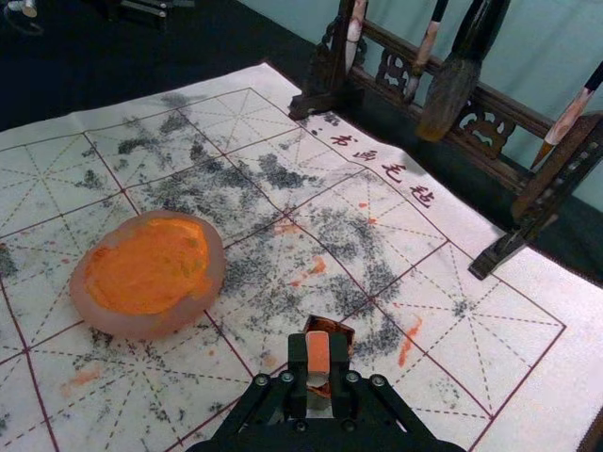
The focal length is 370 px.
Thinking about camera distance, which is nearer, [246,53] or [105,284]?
[105,284]

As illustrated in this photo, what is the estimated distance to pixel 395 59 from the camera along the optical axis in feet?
1.12

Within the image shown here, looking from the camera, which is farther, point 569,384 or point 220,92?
point 220,92

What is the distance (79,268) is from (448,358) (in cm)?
24.7

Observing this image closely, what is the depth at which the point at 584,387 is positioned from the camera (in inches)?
9.18

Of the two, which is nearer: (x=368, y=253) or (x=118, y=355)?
(x=118, y=355)

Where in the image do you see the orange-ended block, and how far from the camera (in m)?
(319, 354), 0.148 m

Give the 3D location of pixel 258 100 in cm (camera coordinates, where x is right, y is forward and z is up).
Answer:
(-4.8, 43.6, 14.8)

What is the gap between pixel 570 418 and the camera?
22.0 cm

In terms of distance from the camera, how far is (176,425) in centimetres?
19.9

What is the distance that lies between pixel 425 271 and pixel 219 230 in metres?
0.17

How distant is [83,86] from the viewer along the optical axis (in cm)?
41.8

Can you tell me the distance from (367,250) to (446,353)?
0.09 meters

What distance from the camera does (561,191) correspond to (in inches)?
9.71

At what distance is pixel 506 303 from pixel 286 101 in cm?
31.4

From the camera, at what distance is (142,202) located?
30.6cm

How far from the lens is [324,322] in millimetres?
202

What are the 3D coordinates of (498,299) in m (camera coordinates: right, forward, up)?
(0.148, 0.274, -0.055)
